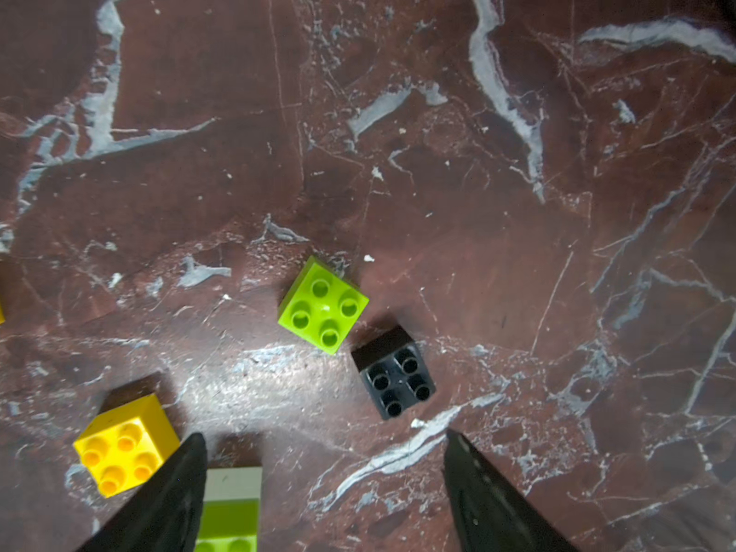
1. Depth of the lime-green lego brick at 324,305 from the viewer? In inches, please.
6
